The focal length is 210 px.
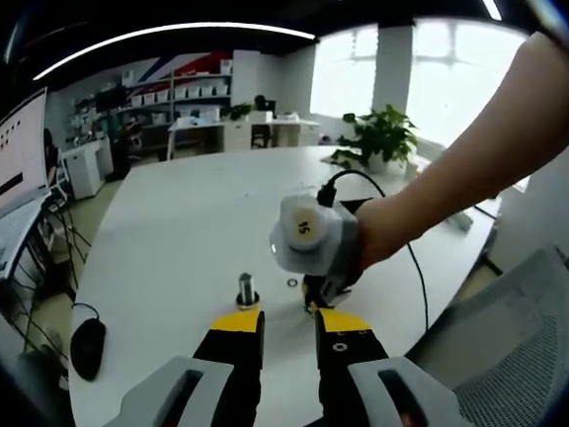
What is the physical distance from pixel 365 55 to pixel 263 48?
10.048ft

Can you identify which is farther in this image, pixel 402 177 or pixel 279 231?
pixel 402 177

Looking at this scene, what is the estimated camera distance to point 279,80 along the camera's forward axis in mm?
4822

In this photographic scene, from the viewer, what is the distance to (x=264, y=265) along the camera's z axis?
0.394 metres

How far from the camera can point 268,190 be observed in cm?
69.5

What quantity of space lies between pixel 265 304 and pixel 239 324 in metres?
0.243

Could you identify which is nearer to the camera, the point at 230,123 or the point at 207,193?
the point at 207,193

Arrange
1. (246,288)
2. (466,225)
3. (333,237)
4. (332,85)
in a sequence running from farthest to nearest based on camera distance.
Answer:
(332,85) → (466,225) → (246,288) → (333,237)

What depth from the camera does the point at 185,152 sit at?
11.687 feet

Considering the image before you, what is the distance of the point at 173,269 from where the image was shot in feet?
1.173

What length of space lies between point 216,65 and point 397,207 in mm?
5695

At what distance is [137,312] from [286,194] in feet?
1.766

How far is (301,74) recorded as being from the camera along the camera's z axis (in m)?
4.043

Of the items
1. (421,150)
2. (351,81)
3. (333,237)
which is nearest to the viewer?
(333,237)

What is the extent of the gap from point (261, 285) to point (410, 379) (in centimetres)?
32.4

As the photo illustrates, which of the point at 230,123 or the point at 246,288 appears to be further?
the point at 230,123

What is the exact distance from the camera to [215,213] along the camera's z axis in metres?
0.551

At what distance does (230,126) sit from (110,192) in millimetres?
2199

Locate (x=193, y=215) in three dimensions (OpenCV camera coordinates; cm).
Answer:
(-24.7, 0.6, 52.9)

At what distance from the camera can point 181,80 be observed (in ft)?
12.712

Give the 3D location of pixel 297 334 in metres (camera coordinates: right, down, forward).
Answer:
(0.019, 0.175, 0.268)

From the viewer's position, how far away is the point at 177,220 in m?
0.503

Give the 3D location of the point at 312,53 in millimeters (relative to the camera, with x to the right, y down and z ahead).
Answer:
(600, -3486, 3565)
